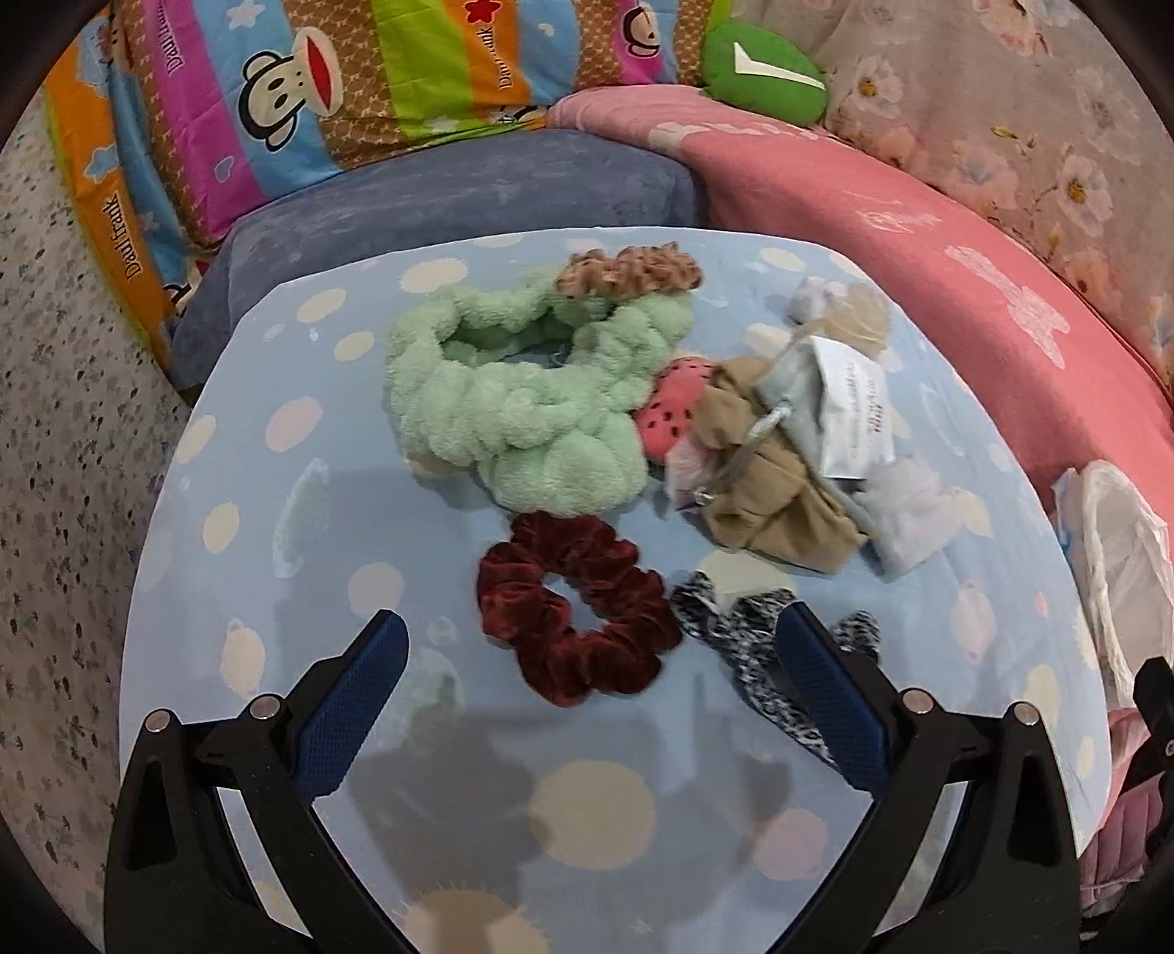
Is the dark red velvet scrunchie seen at column 564, row 664 narrow enough for a 10 cm grip? (yes/no) yes
To place the dark red velvet scrunchie seen at column 564, row 664 at the brown scrunchie seen at column 642, row 269, would a person move it down or up in the picture? up
The green scrunchie seen at column 552, row 439 is the goal: which vertical direction on screen gets the dark red velvet scrunchie seen at column 564, row 664 there? up
